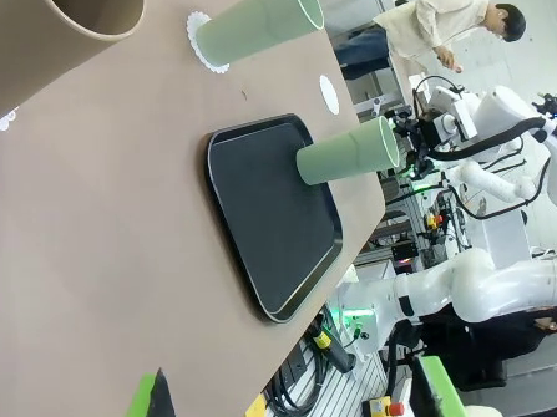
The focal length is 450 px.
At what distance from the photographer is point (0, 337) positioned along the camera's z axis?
267 millimetres

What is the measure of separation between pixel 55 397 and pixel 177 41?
1.428 ft

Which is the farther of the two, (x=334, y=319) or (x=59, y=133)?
(x=334, y=319)

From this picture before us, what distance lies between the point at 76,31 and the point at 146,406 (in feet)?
0.591

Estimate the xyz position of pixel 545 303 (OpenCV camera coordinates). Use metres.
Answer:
(0.605, 0.214, 0.888)

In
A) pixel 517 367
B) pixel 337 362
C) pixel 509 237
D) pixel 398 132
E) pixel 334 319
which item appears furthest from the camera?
pixel 517 367

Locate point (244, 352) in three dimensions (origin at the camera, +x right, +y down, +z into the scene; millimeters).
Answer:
(-40, 168, 507)

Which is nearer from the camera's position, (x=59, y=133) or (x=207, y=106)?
(x=59, y=133)

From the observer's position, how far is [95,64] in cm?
41.1

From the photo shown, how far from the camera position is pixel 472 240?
2.631m

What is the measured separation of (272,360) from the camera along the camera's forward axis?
54.7cm

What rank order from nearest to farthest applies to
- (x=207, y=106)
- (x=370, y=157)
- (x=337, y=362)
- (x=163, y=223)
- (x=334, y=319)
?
(x=163, y=223)
(x=207, y=106)
(x=370, y=157)
(x=337, y=362)
(x=334, y=319)

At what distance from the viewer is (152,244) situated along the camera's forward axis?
0.428 meters

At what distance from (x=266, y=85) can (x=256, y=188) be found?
212 mm

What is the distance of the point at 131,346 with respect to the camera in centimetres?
37.0

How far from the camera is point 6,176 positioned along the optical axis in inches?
11.97

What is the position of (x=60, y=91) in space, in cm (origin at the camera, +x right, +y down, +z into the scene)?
(-19.7, -10.6, 36.6)

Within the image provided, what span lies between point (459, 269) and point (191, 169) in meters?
0.714

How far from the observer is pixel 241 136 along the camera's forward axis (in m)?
0.619

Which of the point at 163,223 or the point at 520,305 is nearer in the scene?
the point at 163,223

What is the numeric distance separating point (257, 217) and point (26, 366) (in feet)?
1.232

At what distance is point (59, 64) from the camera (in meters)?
0.226

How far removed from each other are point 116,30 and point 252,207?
37.5 centimetres
